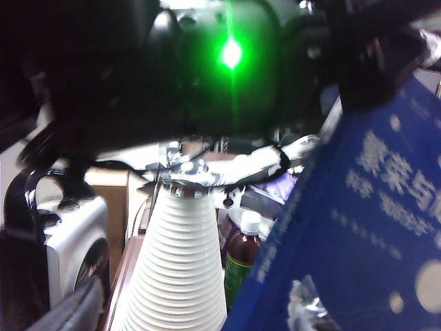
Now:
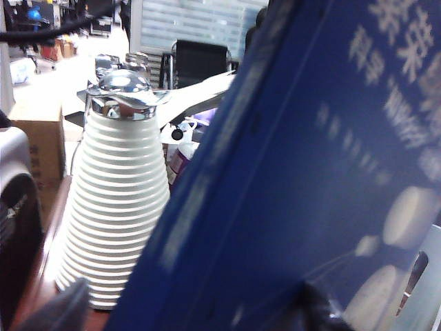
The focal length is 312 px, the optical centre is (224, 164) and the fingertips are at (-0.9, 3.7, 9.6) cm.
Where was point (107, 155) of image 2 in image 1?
[172, 227]
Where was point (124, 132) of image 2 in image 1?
[186, 208]
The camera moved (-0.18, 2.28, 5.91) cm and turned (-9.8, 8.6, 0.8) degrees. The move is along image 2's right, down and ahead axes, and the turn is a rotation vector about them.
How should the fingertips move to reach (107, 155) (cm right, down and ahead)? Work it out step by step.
Match in image 1: (172, 227)
Lens distortion: small
Corrected for the turn = (172, 227) rotated by (9.8, -8.6, -0.8) degrees = (124, 175)
Disparity in y = 175 - 155 = 20 px
Pixels from centre = 175 - 164 = 11 px
Depth = (focal length * move down - pixels from centre * move ahead) / disparity = (312 * 2.28 - 11 * 5.91) / 20 = (711.36 - 65.01) / 20 = 646.35 / 20 = 32.3 cm
Right of the camera = (x - centre x) * depth / focal length = (107 - 224) * 32.3 / 312 = -12.1 cm
Down from the camera = (y - centre y) * depth / focal length = (155 - 164) * 32.3 / 312 = -0.9 cm
From the fingertips = (right, down, depth) - fingertips = (-12.1, -0.9, 32.3) - (-0.9, 3.7, 9.6) = (-11.2, -4.6, 22.7) cm
Between the fingers? no
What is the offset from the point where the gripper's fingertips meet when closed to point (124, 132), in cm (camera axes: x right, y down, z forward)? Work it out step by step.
Match in image 1: (186, 208)
Lens distortion: small
Corrected for the turn = (186, 208) rotated by (9.8, -8.6, -0.8) degrees = (138, 156)
Disparity in y = 156 - 132 = 24 px
Pixels from centre = 156 - 164 = -8 px
Depth = (focal length * move down - pixels from centre * move ahead) / disparity = (312 * 2.28 - (-8) * 5.91) / 24 = (711.36 - (-47.28)) / 24 = 758.64 / 24 = 31.6 cm
Right of the camera = (x - centre x) * depth / focal length = (124 - 224) * 31.6 / 312 = -10.1 cm
Down from the camera = (y - centre y) * depth / focal length = (132 - 164) * 31.6 / 312 = -3.2 cm
From the fingertips = (right, down, depth) - fingertips = (-10.1, -3.2, 31.6) - (-0.9, 3.7, 9.6) = (-9.2, -6.9, 22.0) cm
Between the fingers? no
